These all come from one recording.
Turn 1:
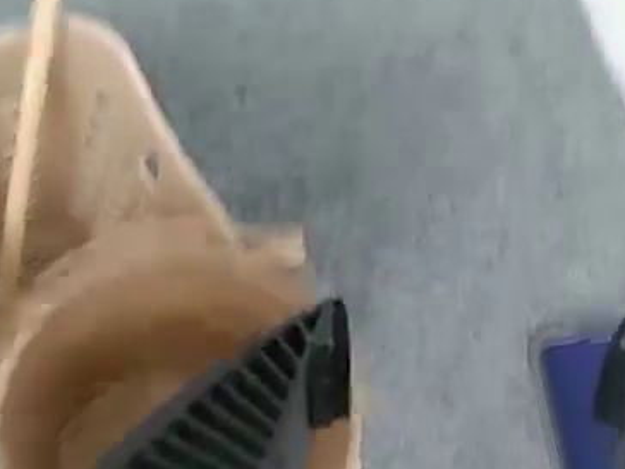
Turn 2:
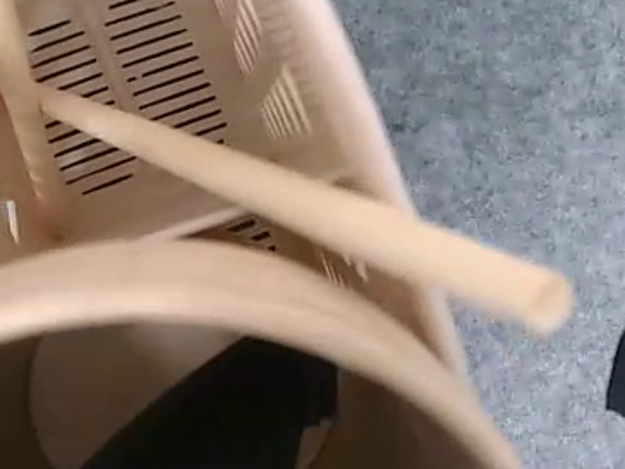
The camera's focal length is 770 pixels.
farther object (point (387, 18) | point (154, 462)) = point (387, 18)
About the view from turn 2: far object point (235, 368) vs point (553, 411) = point (553, 411)
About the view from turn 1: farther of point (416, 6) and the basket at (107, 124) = point (416, 6)
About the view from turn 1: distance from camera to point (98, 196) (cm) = 30.9
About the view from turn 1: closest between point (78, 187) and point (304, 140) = point (78, 187)
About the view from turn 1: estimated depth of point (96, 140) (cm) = 27.7
